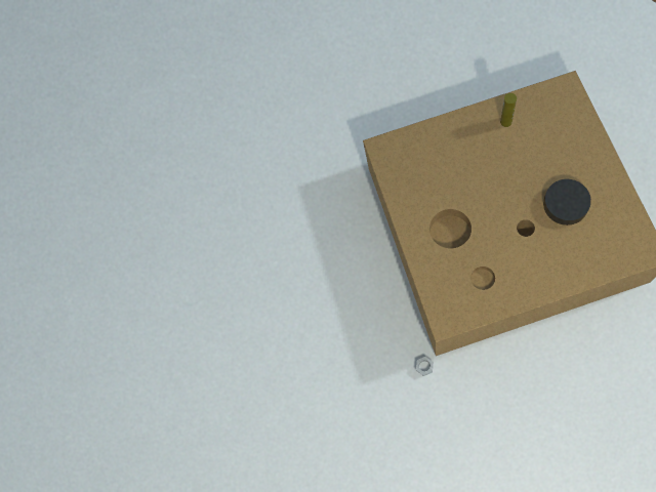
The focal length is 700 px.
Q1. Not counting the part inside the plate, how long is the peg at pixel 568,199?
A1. 10 millimeters.

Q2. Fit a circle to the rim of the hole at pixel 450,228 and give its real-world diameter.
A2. 32 millimeters.

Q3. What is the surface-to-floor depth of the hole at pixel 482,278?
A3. 7 millimeters.

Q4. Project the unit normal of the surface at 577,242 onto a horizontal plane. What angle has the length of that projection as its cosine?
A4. 90 degrees.

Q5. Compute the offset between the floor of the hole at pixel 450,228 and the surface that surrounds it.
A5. 13 millimeters.

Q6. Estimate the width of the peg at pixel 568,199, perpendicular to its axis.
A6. 34 millimeters.

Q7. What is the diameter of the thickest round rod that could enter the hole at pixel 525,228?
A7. 14 millimeters.

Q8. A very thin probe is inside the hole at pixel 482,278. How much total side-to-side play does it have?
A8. 18 millimeters.

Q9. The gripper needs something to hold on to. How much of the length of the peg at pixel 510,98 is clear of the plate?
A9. 36 millimeters.

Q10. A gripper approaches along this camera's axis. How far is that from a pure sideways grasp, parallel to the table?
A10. 69 degrees.

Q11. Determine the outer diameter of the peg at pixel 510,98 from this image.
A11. 9 millimeters.

